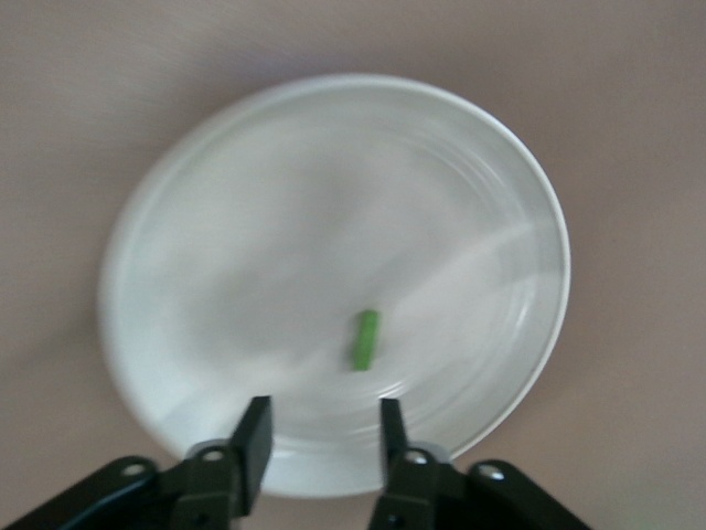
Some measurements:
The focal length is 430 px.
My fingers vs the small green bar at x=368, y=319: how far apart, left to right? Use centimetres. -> right 1.8 cm
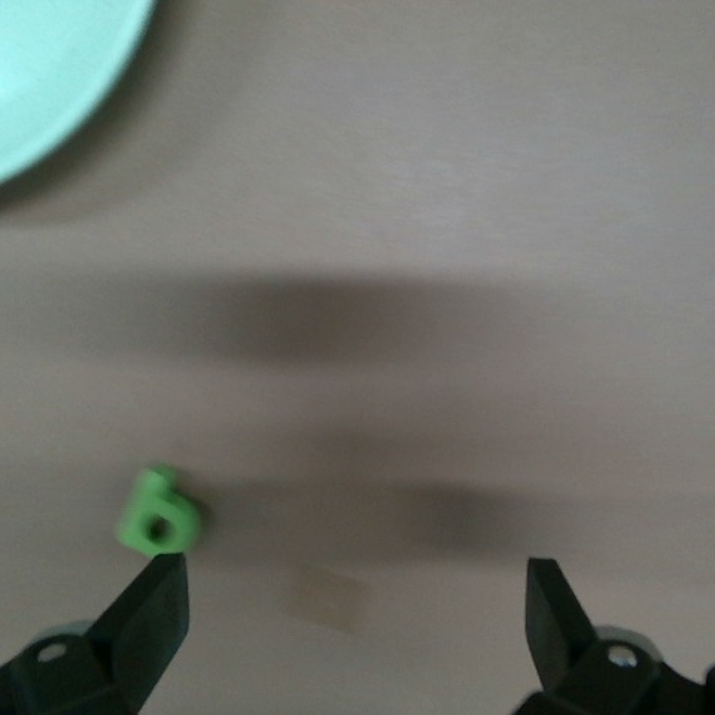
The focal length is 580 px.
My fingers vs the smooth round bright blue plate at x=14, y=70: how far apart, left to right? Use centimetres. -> left 11.6 cm
